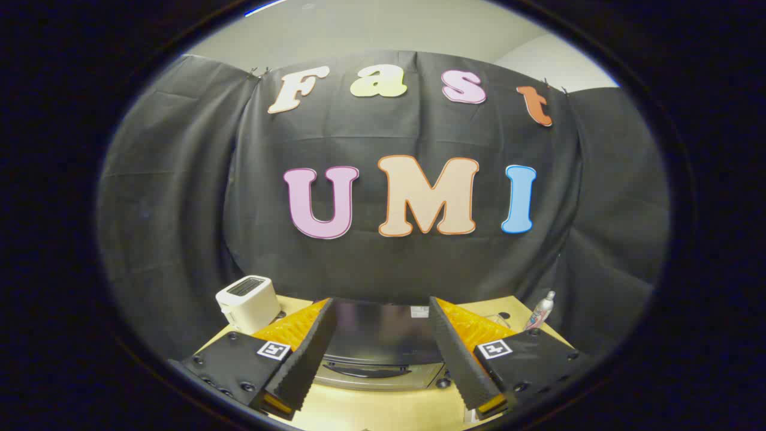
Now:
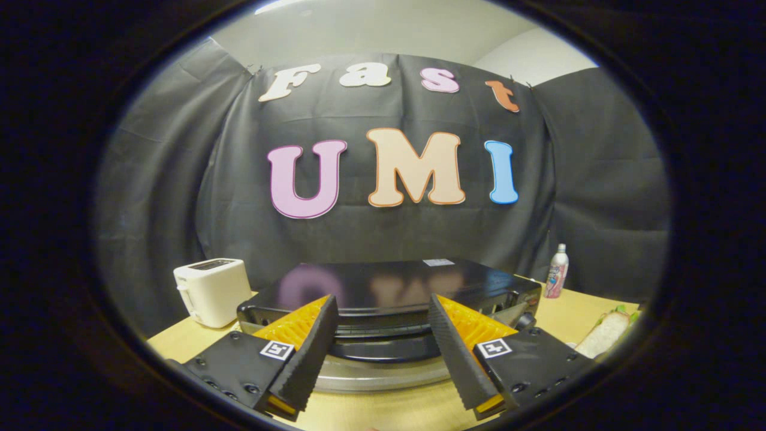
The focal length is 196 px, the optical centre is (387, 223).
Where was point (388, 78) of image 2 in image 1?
[404, 87]
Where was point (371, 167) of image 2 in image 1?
[383, 195]
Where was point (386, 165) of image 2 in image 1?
[397, 197]
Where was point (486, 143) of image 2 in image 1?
[508, 168]
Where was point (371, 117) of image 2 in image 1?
[385, 138]
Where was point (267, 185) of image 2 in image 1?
[286, 205]
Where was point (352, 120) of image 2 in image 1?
[364, 142]
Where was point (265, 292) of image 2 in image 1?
hidden
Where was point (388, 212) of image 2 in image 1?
[399, 239]
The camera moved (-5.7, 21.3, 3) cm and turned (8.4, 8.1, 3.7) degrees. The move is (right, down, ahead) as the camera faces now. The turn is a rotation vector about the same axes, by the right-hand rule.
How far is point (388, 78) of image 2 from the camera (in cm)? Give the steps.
Match in image 1: (404, 87)
Lens distortion: too large to triangulate
Estimated depth ≈ 63.5 cm
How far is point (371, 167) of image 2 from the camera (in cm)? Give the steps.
Match in image 1: (383, 195)
Lens distortion: too large to triangulate
Estimated depth ≈ 64.5 cm
